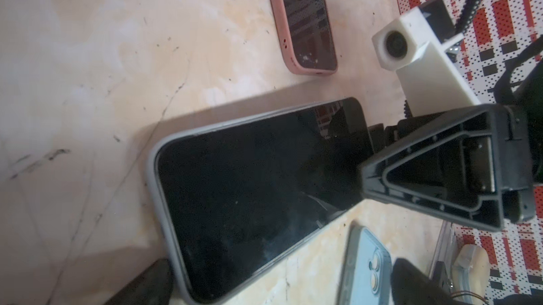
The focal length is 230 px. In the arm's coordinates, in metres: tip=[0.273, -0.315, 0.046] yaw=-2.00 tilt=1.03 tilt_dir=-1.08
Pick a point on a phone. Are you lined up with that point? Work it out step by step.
Phone: pixel (252, 181)
Spot straight below the gripper: (245, 266)
Gap right in the image ≈ 0.002 m
Gap up in the image ≈ 0.038 m
Image right, in the arm's axes = (cos(yaw), sin(yaw)) = (cos(-2.00), sin(-2.00)) = (-0.416, -0.909)
Image up, in the arm's axes = (-sin(yaw), cos(yaw)) = (0.909, -0.416)
Move = gap right × image right + gap up × image up = 0.002 × (-0.416, -0.909) + 0.038 × (0.909, -0.416) = (0.034, -0.018) m
Goal = tip + move = (0.273, -0.315) + (0.034, -0.018) = (0.307, -0.333) m
Distance to move = √(0.034² + (-0.018)²) = 0.038 m
Lined up (within 0.02 m)? 0.038 ≥ 0.02, so no
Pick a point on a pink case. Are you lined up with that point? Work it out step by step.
Pink case: pixel (297, 68)
Spot straight below the gripper: (245, 266)
Gap right in the image ≈ 0.048 m
Gap up in the image ≈ 0.125 m
Image right, in the arm's axes = (cos(yaw), sin(yaw)) = (cos(-2.00), sin(-2.00)) = (-0.416, -0.909)
Image up, in the arm's axes = (-sin(yaw), cos(yaw)) = (0.909, -0.416)
Move = gap right × image right + gap up × image up = 0.048 × (-0.416, -0.909) + 0.125 × (0.909, -0.416) = (0.094, -0.096) m
Goal = tip + move = (0.273, -0.315) + (0.094, -0.096) = (0.367, -0.411) m
Distance to move = √(0.094² + (-0.096)²) = 0.134 m
Lined up (within 0.02 m)? 0.134 ≥ 0.02, so no
